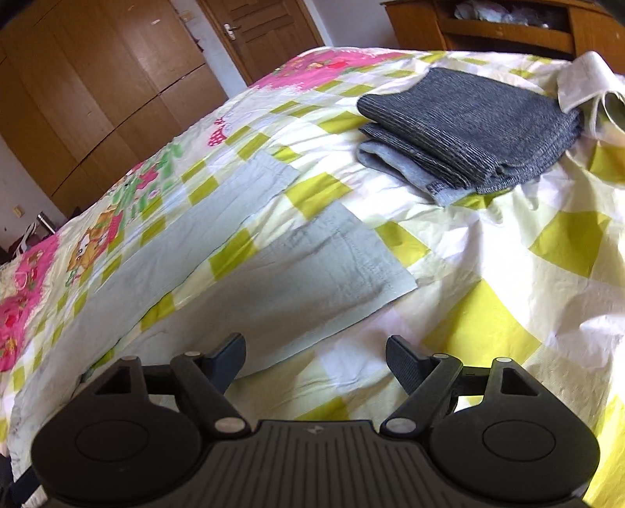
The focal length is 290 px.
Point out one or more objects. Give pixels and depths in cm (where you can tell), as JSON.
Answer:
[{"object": "white cloth", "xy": [582, 81]}, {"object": "checked bedcover", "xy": [488, 324], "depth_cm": 14.3}, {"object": "folded dark grey garment", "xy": [468, 125], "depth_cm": 23.6}]

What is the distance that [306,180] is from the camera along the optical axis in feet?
1.039

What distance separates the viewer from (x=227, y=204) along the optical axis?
1.195ft

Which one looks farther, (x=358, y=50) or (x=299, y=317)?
(x=358, y=50)

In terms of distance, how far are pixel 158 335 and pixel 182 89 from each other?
2224 mm

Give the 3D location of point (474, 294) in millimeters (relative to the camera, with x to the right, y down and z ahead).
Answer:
(97, 14, 158)

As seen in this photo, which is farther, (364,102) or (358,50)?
(358,50)

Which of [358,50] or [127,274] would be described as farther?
[358,50]

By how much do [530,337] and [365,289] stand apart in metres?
0.112

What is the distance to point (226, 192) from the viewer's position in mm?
392

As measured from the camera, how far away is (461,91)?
27.8cm

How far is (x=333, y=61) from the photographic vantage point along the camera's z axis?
73.6 centimetres

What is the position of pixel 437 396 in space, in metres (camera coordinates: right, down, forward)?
(0.032, 0.033, 0.066)

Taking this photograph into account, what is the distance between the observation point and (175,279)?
1.034ft

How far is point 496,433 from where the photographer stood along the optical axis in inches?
1.87

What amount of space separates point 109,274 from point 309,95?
0.534 m

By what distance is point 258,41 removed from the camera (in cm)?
213.3

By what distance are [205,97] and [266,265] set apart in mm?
2243
